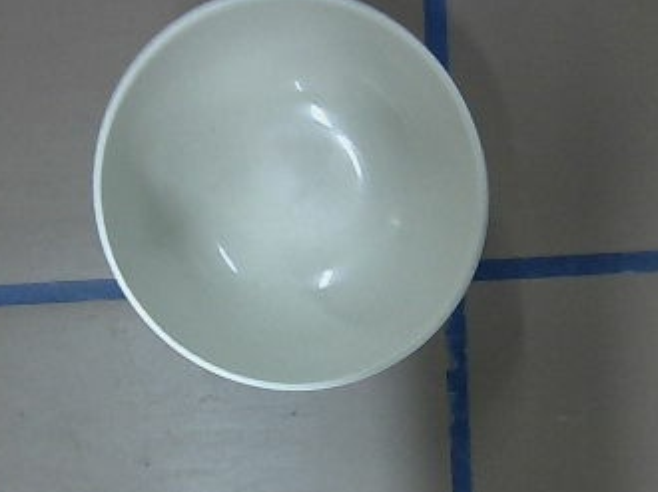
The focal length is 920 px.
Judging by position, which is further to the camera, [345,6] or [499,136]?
[499,136]

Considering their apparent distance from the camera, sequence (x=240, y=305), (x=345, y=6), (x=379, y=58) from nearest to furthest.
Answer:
(x=345, y=6) < (x=379, y=58) < (x=240, y=305)

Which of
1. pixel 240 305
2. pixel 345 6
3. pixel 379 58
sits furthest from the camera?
pixel 240 305

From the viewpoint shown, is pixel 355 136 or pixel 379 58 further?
pixel 355 136

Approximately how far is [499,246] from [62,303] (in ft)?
0.674

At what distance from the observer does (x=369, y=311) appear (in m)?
0.412

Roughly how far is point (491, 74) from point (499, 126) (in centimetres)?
2.3

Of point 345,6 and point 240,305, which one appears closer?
point 345,6

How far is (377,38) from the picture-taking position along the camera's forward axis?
0.372 m

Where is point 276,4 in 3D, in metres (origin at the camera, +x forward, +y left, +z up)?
(0.358, 0.020, 0.090)

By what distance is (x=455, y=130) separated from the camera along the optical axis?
36.7 centimetres

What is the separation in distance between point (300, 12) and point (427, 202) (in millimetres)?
97

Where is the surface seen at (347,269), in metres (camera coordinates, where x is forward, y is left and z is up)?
(0.430, -0.009, -0.011)

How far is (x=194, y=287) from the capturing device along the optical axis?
0.409m

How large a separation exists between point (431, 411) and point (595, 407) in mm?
78

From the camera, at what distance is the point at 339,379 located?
1.206 ft

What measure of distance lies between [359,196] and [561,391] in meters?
0.133

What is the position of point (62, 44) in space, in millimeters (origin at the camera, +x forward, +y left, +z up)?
(424, 117, 88)

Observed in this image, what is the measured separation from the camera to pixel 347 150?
1.397ft

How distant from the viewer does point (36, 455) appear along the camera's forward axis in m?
0.446

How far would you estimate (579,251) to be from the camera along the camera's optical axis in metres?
0.426

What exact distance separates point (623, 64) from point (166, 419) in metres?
0.267

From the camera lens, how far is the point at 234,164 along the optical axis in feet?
1.408
